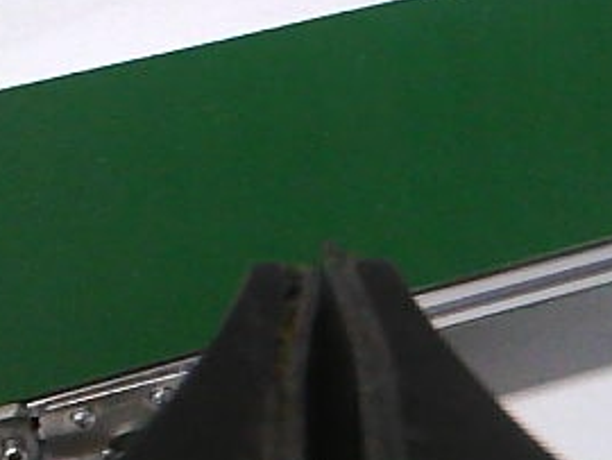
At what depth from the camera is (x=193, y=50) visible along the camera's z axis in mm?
456

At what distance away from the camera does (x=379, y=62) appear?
1.453 ft

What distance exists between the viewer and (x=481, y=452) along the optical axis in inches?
3.22

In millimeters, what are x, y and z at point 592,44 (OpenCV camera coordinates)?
(115, -74, 440)

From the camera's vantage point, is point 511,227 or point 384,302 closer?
point 384,302

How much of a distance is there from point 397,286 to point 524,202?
0.938 feet

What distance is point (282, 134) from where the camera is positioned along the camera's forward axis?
0.419 m

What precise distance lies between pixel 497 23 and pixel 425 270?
0.435 feet

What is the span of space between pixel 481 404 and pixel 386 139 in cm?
32.9

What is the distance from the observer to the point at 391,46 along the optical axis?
0.449 m

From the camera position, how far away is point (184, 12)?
1.913 ft

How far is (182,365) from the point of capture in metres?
0.357

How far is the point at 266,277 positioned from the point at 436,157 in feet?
0.971

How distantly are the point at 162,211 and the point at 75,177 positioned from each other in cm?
3.9

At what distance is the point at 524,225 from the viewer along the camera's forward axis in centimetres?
38.1

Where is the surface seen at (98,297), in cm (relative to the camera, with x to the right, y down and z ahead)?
(-6.8, 2.2, 37.4)

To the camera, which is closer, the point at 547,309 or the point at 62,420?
the point at 62,420

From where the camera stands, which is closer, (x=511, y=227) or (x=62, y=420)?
(x=62, y=420)

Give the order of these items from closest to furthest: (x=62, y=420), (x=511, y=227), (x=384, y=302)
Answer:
(x=384, y=302) < (x=62, y=420) < (x=511, y=227)

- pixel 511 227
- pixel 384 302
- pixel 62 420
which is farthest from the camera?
pixel 511 227

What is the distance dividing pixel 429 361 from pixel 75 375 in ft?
0.895

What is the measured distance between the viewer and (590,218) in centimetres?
38.1

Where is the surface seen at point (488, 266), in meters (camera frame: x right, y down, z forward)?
(0.060, 0.012, 0.372)
